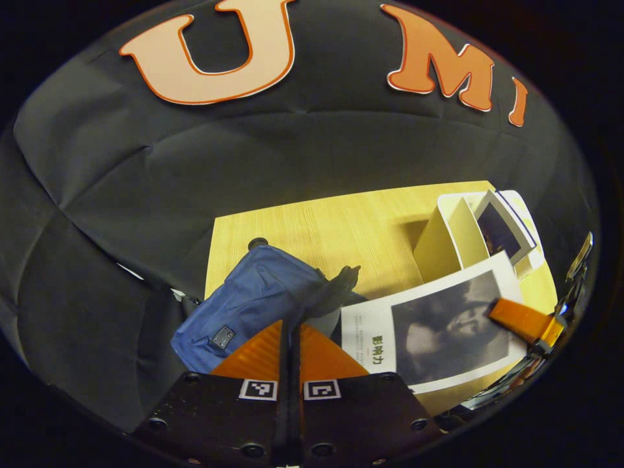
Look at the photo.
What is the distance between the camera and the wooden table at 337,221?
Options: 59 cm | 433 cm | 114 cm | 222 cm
59 cm
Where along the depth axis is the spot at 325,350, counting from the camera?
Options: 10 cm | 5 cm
10 cm
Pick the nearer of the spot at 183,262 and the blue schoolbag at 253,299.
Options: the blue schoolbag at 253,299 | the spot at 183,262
the blue schoolbag at 253,299
